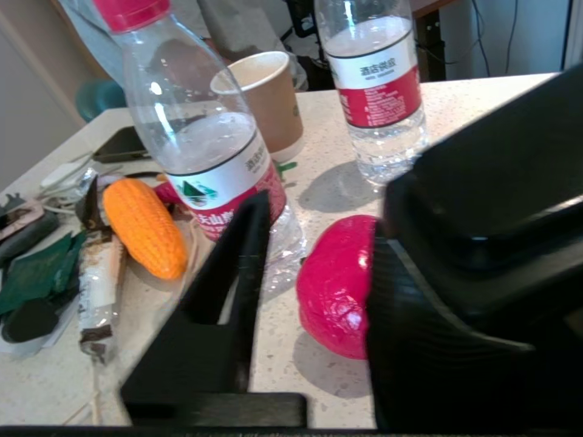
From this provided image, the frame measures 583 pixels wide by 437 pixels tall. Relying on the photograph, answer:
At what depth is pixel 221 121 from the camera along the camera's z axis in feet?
0.710

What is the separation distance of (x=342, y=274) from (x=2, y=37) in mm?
1838

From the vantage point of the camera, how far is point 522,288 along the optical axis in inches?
1.95

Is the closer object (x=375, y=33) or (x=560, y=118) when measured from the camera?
(x=560, y=118)

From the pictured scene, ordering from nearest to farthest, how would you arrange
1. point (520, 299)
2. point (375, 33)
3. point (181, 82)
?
1. point (520, 299)
2. point (181, 82)
3. point (375, 33)

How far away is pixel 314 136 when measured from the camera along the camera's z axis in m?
0.447

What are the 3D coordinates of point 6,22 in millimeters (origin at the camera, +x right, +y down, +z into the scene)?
(-1048, -726, 1533)

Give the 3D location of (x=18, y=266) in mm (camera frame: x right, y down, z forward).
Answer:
(-270, 48, 407)

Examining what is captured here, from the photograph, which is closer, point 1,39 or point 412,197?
point 412,197

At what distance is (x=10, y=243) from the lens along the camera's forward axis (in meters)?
0.445

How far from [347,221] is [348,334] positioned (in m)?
0.064

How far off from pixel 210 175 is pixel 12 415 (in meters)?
0.235

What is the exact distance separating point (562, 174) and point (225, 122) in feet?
0.611

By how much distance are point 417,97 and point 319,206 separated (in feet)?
0.400

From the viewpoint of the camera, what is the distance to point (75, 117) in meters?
1.770

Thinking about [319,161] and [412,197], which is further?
[319,161]

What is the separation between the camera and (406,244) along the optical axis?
0.200ft

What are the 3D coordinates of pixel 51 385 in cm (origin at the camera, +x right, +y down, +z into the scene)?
(-17.6, 12.4, 29.9)

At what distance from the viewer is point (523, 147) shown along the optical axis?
0.058 metres

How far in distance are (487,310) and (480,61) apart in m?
1.717

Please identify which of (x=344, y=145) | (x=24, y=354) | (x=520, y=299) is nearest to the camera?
(x=520, y=299)

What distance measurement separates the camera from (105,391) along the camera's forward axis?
28.0 cm

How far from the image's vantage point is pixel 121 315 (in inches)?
13.00
